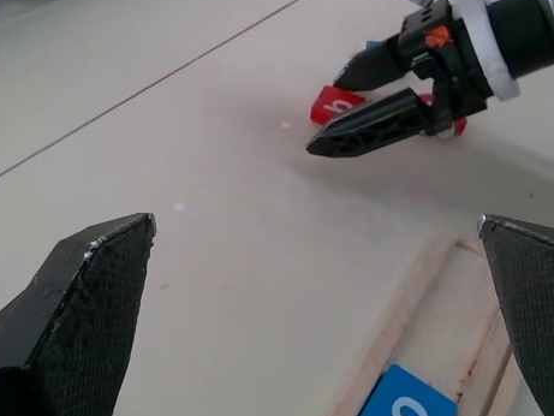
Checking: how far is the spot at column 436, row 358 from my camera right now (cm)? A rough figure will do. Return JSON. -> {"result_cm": 21}
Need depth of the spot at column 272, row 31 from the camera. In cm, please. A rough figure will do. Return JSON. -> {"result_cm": 38}
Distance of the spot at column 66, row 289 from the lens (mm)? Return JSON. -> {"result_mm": 67}
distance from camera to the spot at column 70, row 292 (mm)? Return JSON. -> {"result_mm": 67}
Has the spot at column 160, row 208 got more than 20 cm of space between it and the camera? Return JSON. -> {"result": true}
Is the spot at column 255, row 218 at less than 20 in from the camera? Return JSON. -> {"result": true}
